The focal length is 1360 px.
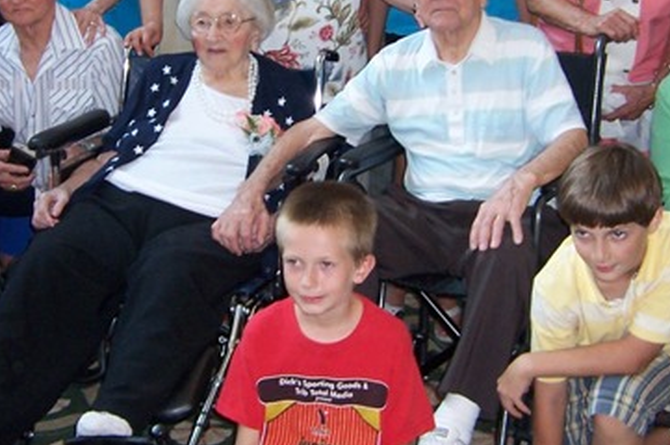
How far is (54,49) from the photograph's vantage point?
10.9ft

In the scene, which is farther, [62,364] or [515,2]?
[515,2]

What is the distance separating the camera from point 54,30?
3.32 metres

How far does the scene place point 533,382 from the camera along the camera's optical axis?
252 centimetres

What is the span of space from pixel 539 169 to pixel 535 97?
0.20 meters

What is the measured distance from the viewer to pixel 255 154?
304 cm

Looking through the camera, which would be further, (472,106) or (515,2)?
(515,2)

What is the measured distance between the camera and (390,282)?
2.84m

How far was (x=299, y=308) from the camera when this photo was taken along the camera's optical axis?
2272mm

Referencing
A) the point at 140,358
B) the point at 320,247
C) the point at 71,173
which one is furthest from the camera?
the point at 71,173

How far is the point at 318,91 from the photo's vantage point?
315 centimetres

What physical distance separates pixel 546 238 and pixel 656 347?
39 cm

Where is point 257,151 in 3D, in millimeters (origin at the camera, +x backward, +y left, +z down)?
(-3052, 175, -160)

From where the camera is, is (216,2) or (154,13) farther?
(154,13)

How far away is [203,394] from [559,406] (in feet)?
2.28

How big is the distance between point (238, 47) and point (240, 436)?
3.54 feet

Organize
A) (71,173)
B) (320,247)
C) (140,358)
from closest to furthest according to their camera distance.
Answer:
(320,247)
(140,358)
(71,173)

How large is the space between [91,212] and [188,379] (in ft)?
1.69

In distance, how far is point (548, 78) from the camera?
287cm

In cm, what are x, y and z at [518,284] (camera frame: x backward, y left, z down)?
(-265, -35, 12)

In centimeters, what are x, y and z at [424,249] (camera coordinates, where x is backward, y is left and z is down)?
(-280, -18, 5)

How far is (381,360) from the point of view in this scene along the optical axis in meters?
2.26

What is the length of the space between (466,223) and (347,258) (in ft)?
2.12
